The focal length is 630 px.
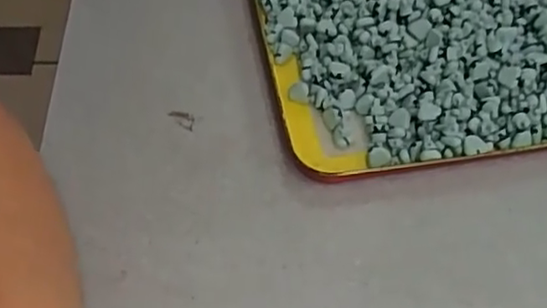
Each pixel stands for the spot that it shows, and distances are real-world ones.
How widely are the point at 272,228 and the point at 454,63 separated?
0.449 ft

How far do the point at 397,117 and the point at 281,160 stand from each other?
0.218 ft

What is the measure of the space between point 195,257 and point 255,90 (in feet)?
0.358

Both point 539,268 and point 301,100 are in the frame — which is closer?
point 539,268

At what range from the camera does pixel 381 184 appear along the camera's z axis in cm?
33.4

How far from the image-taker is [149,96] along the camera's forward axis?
377 mm

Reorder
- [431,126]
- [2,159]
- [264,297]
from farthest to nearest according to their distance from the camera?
[431,126]
[264,297]
[2,159]

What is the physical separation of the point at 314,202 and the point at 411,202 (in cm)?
5.1

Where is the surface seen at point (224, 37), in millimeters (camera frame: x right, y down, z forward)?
(-30, -72, 398)

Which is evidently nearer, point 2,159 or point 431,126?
point 2,159

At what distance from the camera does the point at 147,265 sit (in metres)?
0.310

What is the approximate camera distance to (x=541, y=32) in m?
0.365

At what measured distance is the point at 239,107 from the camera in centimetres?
36.5

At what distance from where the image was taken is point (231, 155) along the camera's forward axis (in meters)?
0.345

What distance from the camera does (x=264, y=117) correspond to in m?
0.361

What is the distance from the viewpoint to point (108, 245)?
31.3 centimetres

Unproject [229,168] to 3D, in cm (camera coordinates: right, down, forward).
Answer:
(-2.3, 0.8, 34.1)

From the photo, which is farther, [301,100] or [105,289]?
[301,100]

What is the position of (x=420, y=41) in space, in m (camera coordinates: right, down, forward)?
(0.084, -0.064, 0.364)

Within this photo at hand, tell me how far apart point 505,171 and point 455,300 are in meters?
0.080

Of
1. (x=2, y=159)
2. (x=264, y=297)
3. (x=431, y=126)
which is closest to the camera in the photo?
(x=2, y=159)

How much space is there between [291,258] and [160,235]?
6.7 centimetres

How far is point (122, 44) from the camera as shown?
412mm
